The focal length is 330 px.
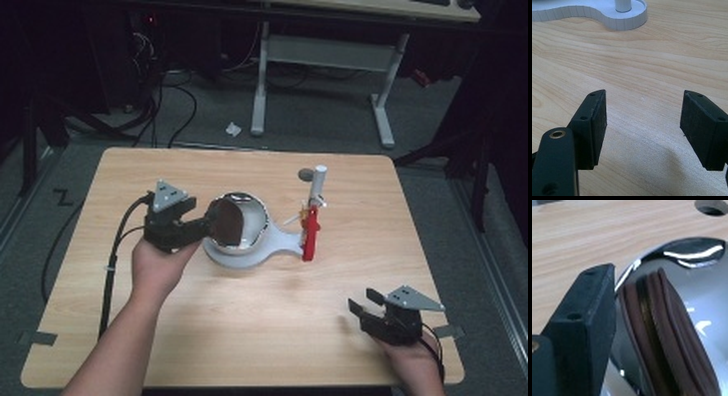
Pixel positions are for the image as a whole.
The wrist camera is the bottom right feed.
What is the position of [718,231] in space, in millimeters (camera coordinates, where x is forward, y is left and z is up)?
(415, -113, 85)

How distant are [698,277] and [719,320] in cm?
4.4

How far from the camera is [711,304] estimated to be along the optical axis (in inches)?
9.86

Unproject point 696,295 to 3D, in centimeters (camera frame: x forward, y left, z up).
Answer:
(24.7, -5.0, 0.2)

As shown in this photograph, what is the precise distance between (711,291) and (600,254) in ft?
0.546

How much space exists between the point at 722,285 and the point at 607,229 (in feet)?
0.669

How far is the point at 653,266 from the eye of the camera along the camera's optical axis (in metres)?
0.204

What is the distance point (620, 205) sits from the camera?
1.450 feet

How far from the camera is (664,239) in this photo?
1.310 feet

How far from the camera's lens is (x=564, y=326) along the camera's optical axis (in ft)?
0.242

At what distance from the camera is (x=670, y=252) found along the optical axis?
20.0 cm

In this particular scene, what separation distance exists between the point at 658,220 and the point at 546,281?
0.550 feet

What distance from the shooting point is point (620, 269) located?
361mm

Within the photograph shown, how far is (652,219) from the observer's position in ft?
1.393
